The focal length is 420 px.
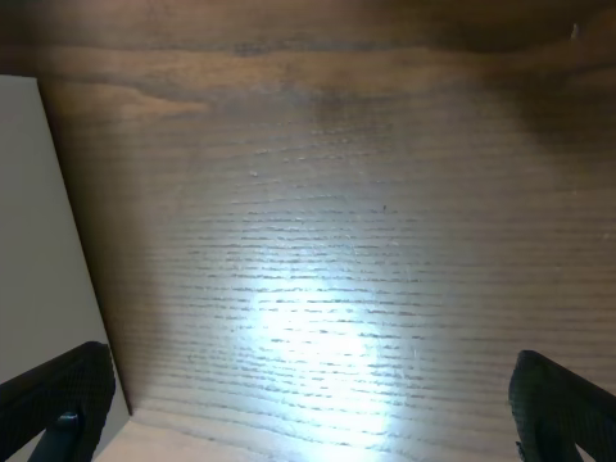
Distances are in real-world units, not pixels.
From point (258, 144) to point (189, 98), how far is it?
1.43 inches

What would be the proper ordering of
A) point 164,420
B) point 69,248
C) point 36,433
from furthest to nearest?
point 164,420, point 69,248, point 36,433

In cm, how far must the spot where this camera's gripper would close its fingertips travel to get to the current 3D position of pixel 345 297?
9.5

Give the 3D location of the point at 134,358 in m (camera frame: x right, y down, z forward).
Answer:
(-0.094, 0.069, 0.225)

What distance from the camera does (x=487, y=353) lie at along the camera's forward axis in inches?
7.15

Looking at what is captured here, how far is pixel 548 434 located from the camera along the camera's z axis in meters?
0.084

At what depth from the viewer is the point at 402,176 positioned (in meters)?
0.169

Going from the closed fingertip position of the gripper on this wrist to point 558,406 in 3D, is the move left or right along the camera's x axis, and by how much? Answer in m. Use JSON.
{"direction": "right", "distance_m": 0.049}

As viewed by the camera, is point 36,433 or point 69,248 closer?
point 36,433

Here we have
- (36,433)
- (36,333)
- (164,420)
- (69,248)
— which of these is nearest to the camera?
(36,433)

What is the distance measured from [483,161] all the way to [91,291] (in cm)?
19.7

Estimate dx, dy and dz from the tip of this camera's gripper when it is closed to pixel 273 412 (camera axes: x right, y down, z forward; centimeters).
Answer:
(-1.7, 5.9, 12.0)

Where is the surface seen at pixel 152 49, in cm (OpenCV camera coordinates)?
(-6.6, -7.7, 17.6)

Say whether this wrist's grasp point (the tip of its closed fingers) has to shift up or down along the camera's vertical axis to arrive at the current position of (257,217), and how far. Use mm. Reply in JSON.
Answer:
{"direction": "up", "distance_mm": 40}

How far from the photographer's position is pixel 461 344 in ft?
0.601

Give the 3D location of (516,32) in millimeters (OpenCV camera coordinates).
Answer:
(74, -70, 146)

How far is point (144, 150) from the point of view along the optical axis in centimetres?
19.0

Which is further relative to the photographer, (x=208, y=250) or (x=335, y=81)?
(x=208, y=250)

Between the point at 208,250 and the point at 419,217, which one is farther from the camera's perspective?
the point at 208,250

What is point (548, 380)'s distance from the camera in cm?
8.3

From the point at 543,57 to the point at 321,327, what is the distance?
141 mm

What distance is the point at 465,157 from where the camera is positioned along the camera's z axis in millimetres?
161

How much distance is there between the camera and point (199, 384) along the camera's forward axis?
0.220 metres

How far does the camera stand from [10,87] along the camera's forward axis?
0.179 metres

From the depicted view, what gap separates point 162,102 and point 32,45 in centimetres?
6.8

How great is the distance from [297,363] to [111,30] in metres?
0.173

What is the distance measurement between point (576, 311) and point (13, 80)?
0.259 m
